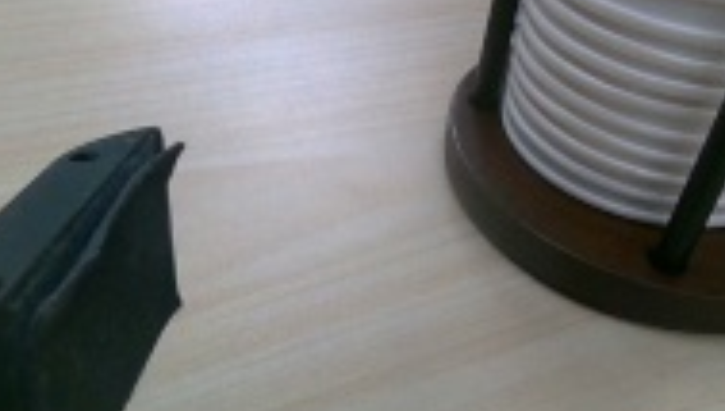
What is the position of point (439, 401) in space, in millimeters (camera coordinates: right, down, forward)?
(14, 36, 158)

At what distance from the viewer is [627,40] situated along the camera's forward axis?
0.159m

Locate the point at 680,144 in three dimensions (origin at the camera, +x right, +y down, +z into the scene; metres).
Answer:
(0.065, -0.012, 0.166)

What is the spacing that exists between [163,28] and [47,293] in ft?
0.648

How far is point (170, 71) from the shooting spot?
0.237m

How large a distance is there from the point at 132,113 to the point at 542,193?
108 mm

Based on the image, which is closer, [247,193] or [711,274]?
[711,274]

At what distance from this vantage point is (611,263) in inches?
6.75

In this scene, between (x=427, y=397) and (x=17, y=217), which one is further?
(x=427, y=397)

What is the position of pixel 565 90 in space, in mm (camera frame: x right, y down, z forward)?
(43, -25, 175)

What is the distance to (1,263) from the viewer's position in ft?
0.230

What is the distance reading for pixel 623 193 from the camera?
7.01 inches

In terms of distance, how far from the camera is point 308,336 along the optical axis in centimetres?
16.8

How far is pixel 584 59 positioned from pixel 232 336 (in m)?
0.090

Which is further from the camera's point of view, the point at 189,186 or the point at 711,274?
the point at 189,186

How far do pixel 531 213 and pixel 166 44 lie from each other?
0.415ft

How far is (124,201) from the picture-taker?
0.275ft

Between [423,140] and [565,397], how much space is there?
0.083 metres

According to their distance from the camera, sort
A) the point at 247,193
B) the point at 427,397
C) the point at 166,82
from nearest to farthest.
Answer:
the point at 427,397 < the point at 247,193 < the point at 166,82

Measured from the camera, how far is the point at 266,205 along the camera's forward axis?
19.7cm

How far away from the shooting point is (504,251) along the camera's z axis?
18.7 cm

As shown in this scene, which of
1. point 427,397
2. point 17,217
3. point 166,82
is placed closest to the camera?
point 17,217

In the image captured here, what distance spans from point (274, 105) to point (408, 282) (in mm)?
73
